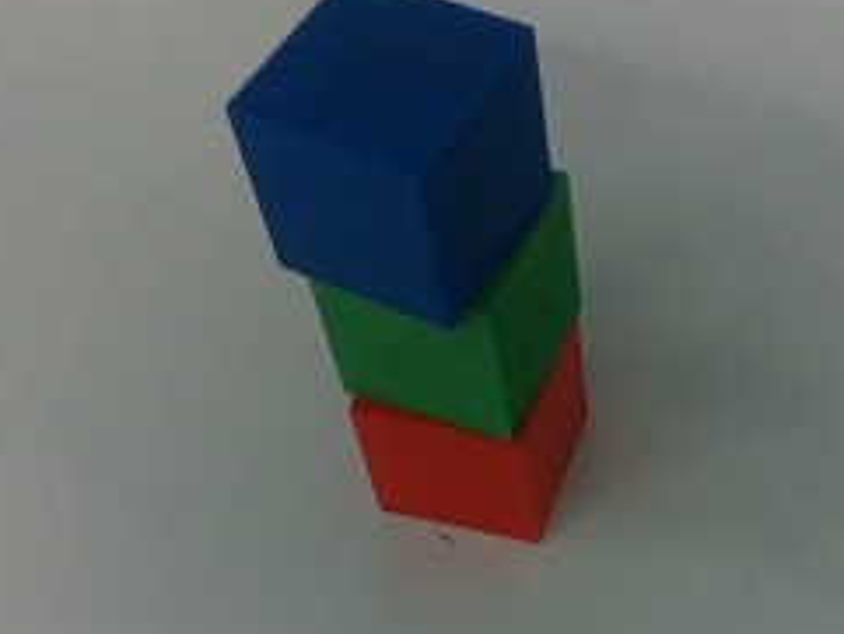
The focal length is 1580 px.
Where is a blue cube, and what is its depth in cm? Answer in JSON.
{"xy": [386, 117], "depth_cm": 34.1}
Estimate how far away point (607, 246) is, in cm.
51.3
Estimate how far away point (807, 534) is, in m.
0.448
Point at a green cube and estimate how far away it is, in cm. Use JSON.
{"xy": [457, 373], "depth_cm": 40.0}
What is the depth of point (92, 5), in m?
0.589
